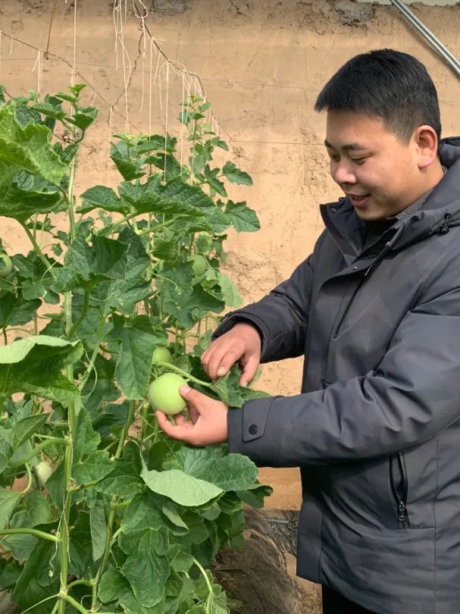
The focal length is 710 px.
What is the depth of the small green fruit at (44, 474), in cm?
151.6
